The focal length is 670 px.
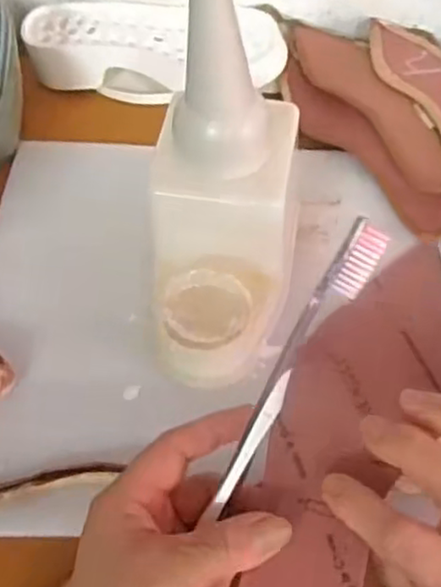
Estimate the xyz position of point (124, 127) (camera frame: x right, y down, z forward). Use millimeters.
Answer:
(-102, -179, 760)

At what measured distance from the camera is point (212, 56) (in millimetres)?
420

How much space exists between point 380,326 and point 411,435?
0.090 meters

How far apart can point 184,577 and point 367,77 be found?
1.743 feet

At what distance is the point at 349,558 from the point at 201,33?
30.7 centimetres

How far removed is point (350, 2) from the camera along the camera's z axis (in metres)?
0.698

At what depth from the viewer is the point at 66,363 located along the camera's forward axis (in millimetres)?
510

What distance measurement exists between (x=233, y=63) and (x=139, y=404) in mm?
242

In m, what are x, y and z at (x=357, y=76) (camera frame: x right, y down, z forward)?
(0.134, -0.209, 0.654)

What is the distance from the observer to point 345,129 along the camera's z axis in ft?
2.083

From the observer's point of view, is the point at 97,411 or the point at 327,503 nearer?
the point at 327,503

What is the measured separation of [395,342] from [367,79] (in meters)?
0.406

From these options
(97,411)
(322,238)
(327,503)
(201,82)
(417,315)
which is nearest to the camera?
(327,503)

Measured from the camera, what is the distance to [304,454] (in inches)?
11.61

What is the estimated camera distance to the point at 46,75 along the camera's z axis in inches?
27.87

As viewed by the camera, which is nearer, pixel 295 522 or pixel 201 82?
pixel 295 522

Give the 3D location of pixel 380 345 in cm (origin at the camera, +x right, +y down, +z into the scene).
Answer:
(7.9, 2.6, 32.0)

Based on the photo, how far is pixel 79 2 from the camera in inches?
28.18

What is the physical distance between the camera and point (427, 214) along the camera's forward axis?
575 mm

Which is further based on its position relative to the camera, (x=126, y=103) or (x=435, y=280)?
(x=126, y=103)

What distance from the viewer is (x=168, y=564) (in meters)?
0.254

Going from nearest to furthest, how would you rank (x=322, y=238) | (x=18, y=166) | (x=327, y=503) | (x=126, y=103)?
(x=327, y=503) → (x=322, y=238) → (x=18, y=166) → (x=126, y=103)

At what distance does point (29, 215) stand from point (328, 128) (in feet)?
0.933
